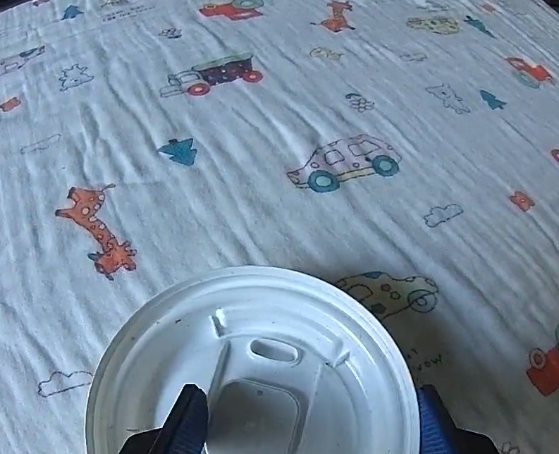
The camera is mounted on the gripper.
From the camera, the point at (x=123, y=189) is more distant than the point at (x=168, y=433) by nine centimetres.
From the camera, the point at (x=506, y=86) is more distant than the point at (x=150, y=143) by five centimetres.
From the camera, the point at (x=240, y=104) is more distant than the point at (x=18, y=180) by three centimetres.
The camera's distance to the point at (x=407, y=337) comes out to fifteen centimetres.
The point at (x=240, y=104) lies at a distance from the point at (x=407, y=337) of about fourteen centimetres.
